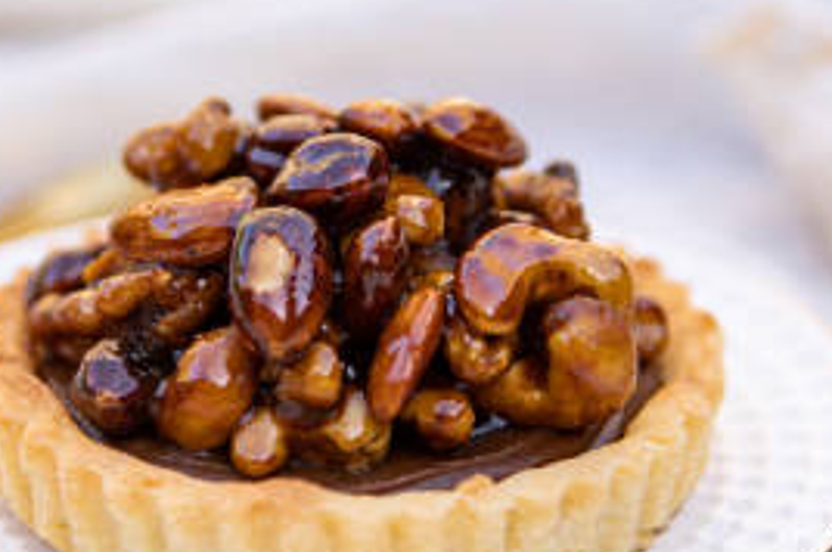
[request] Camera-to-tart crust at (336, 525) range?
A. 463 millimetres
B. 1050 millimetres
C. 308 millimetres
D. 697 millimetres
[reply] C
[request] How far off is the caramel filling at (402, 463) from whoever took this picture?
A. 35 millimetres
B. 74 millimetres
C. 324 millimetres
D. 155 millimetres
[reply] C
[request] I want to know how far the tart crust at (336, 525) is from the caramel filling at (402, 463).
A. 46 millimetres
B. 21 millimetres
[reply] B
[request] How far is the tart at (346, 370) to the cluster of nuts at (339, 289)? Measure in millimetres.
[reply] 11 millimetres.
[request] From end to end, how long is the cluster of nuts at (339, 289)?
A. 43 millimetres
B. 178 millimetres
C. 88 millimetres
D. 21 millimetres
[reply] C
